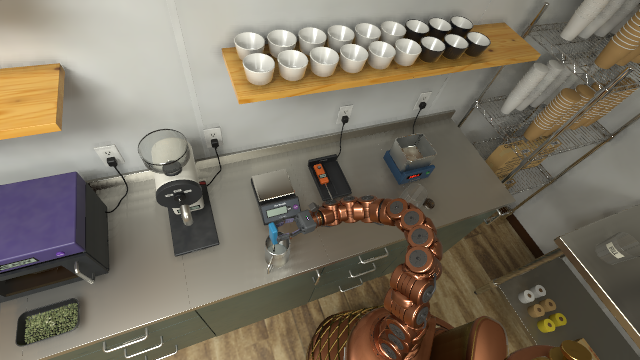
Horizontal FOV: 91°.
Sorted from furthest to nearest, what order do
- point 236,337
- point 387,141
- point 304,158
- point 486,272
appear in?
point 486,272, point 236,337, point 387,141, point 304,158

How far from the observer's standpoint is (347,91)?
142.6 cm

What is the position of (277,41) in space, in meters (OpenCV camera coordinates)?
(-0.143, -0.465, 1.064)

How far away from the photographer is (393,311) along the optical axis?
3.111 feet

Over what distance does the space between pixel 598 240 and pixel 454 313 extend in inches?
38.37

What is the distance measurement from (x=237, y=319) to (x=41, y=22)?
55.87 inches

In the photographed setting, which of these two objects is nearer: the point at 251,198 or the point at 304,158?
the point at 251,198

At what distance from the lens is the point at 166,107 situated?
115.0cm

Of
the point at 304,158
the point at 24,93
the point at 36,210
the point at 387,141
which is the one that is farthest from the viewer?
the point at 387,141

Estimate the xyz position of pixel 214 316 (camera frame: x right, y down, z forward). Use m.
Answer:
(-0.473, 0.612, 1.420)

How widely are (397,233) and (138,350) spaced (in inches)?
50.33

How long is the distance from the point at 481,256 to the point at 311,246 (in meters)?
1.724

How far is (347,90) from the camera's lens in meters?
1.421

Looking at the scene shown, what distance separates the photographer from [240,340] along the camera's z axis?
189.8cm

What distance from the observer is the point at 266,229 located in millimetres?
1352

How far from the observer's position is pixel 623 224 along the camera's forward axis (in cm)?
164.8

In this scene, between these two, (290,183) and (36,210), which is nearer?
(36,210)

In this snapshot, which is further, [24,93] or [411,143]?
[411,143]

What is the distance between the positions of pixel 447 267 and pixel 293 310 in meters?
1.178

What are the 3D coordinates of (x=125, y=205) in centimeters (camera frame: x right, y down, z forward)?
(-81.2, 10.6, 132.3)

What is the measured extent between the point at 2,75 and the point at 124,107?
302 mm

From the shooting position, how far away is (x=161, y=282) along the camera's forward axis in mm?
1175

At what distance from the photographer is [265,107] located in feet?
4.349
